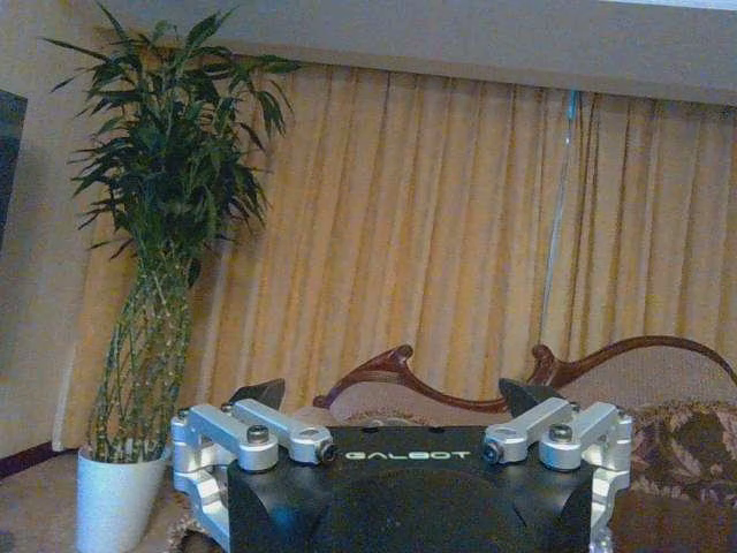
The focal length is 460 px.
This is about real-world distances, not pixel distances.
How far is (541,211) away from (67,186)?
245.9 cm

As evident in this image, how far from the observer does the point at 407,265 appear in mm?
2414

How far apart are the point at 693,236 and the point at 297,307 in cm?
212.2

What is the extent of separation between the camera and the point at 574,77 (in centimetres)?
226.1

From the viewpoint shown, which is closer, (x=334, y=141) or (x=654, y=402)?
(x=654, y=402)

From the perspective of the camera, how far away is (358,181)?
2466mm

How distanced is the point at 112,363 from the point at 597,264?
2.309 metres

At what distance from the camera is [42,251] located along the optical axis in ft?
7.249

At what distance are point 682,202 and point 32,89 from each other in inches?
127.03

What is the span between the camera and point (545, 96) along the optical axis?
8.009 feet

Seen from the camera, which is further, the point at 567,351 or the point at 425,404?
the point at 567,351

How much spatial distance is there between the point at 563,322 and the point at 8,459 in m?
2.816

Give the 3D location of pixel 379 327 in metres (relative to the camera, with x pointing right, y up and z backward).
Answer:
(0.046, -0.240, -2.401)

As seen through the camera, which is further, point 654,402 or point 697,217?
point 697,217

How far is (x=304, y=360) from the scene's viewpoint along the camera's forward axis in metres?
2.419

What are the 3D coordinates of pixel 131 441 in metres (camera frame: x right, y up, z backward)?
(-0.956, -0.639, -1.802)

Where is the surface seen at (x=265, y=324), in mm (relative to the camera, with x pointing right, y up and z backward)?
(-566, -226, -2440)

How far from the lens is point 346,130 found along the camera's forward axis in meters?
2.493

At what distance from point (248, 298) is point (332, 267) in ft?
1.590

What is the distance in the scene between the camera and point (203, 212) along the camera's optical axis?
5.919 ft

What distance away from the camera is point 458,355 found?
2.375 meters
